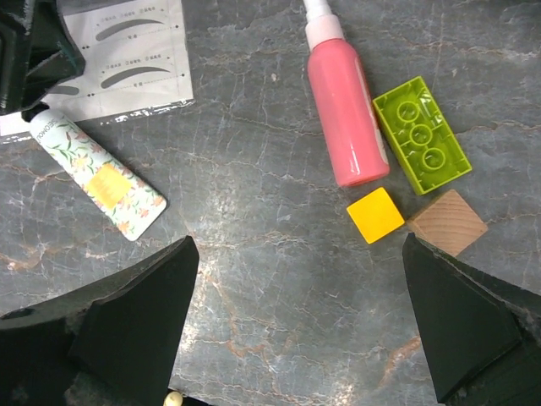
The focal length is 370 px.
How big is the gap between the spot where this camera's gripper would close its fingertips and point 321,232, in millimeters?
92

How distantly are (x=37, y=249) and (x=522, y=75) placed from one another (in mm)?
354

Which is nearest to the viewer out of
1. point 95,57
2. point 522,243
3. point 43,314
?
point 43,314

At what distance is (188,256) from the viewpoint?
0.14 metres

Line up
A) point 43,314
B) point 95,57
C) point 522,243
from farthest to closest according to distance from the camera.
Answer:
point 95,57, point 522,243, point 43,314

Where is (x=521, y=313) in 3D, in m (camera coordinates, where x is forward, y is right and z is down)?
(0.069, 0.051, 0.022)

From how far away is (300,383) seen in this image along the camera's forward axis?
0.24 m

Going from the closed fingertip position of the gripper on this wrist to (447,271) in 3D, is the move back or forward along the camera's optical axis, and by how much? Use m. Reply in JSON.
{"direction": "back", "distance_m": 0.048}

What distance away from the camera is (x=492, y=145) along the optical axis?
8.62 inches

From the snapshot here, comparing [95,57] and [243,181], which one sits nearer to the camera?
[243,181]

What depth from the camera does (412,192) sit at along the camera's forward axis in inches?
8.90

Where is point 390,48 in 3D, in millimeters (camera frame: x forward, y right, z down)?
(235, 79, -102)

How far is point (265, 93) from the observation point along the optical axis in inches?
9.88

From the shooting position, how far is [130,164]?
0.882 ft

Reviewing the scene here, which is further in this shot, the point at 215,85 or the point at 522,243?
the point at 215,85

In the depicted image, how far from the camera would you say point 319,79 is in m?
0.22

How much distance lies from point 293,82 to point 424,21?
0.10m

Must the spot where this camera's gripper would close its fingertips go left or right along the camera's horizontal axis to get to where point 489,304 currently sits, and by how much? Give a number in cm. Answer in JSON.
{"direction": "right", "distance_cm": 3.7}

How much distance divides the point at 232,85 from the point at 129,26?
9.1cm

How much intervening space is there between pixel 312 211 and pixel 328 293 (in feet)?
0.18

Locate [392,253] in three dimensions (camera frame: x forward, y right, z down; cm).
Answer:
(22.8, 7.9, 3.2)

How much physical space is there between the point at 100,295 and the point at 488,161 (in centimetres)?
22.5

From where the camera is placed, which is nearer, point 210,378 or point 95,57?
point 210,378

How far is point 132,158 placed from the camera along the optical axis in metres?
0.27

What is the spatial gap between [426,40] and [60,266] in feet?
0.98

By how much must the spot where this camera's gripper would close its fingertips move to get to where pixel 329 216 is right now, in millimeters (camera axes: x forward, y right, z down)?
(89, 27, -8)

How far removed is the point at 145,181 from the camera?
0.871ft
